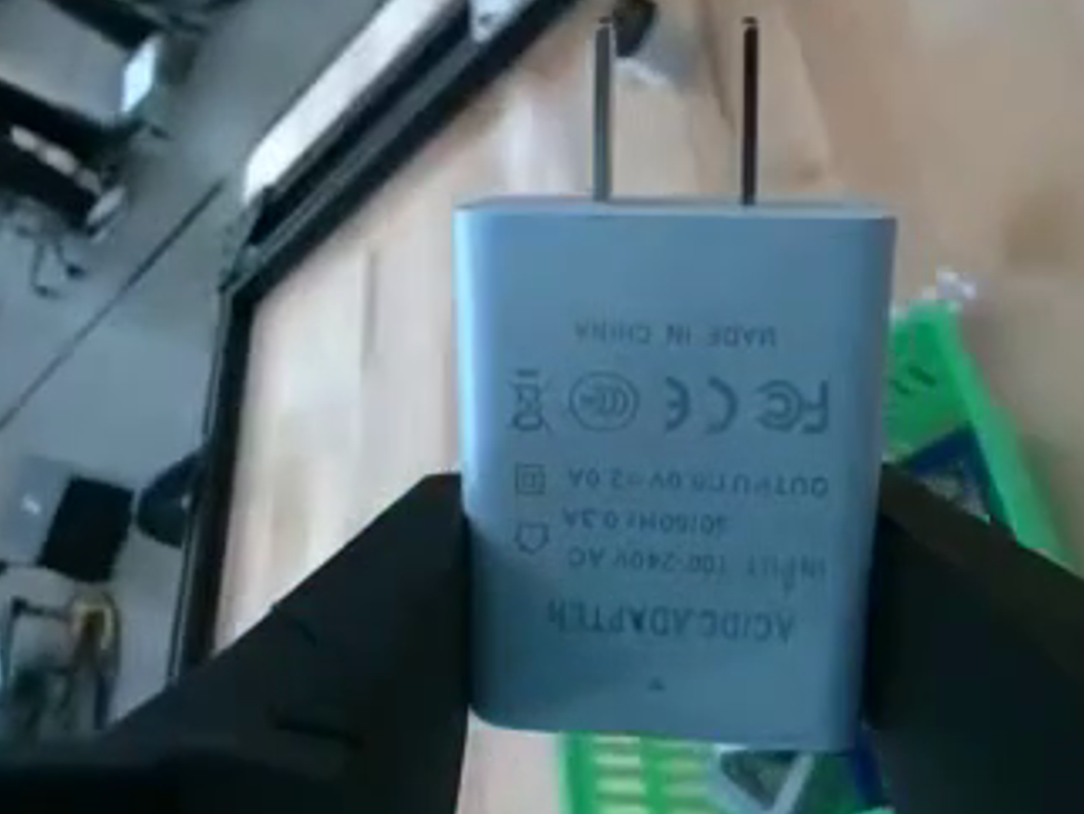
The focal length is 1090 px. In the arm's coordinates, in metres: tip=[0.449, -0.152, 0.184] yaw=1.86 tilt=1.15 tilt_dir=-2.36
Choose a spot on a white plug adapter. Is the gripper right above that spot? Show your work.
White plug adapter: pixel (668, 381)
Going straight down, the gripper lands at: (669, 513)
Offset right in the picture ≈ 0.017 m
Offset up in the picture ≈ 0.001 m
Picture right, in the arm's axes = (cos(yaw), sin(yaw)) = (cos(1.86), sin(1.86)) = (-0.285, 0.958)
Picture up, in the arm's axes = (-sin(yaw), cos(yaw)) = (-0.958, -0.285)
Move = offset right × picture right + offset up × picture up = 0.017 × (-0.285, 0.958) + 0.001 × (-0.958, -0.285) = (-0.006, 0.016) m
Goal = tip + move = (0.449, -0.152) + (-0.006, 0.016) = (0.443, -0.136) m
Length of the move = √((-0.006)² + 0.016²) = 0.017 m
Lined up (within 0.02 m)? 0.017 < 0.02, so yes
